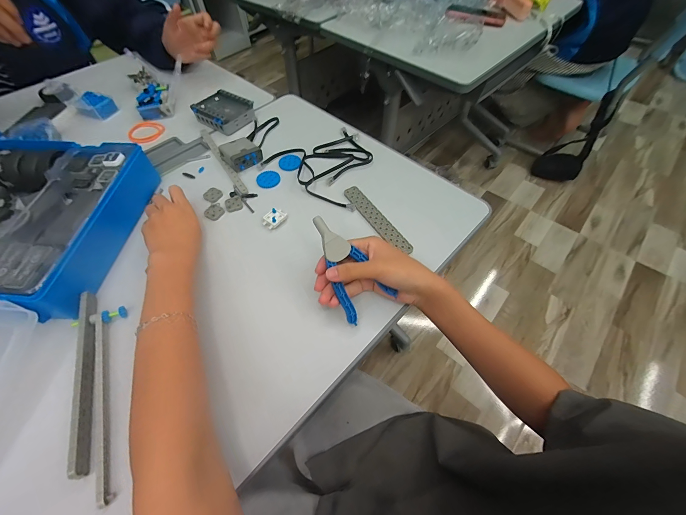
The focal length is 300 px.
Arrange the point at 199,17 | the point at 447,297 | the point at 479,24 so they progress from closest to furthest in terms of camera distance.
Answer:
the point at 447,297 < the point at 199,17 < the point at 479,24

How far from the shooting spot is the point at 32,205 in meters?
0.411

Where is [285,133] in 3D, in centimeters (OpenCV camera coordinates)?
(-10.9, -23.6, 57.2)

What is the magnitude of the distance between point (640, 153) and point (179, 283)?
196.3cm

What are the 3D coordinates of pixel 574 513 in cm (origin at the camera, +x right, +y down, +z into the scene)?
(18.4, 20.3, 23.9)

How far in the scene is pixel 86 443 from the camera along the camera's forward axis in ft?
0.971

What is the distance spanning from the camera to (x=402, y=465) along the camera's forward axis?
0.380 metres

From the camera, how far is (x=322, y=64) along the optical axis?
1.282 m

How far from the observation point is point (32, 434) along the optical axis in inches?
12.97

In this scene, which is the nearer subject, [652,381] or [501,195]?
[652,381]

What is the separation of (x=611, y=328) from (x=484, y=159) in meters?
0.839

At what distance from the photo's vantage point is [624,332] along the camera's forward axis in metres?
0.974

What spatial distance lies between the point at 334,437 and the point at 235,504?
0.238 m

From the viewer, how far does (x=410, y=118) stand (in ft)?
3.623

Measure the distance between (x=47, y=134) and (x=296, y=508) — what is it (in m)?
0.745

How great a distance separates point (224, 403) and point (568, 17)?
4.183 ft

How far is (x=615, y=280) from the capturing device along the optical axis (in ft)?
3.510

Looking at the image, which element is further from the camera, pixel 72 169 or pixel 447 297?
pixel 72 169

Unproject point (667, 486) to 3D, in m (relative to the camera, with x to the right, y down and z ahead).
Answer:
(0.224, 0.158, 0.207)

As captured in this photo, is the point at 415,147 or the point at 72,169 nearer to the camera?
the point at 72,169

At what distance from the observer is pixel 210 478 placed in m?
0.215

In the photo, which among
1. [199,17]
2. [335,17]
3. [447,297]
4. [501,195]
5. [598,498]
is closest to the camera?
[598,498]

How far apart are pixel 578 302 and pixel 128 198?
4.188ft
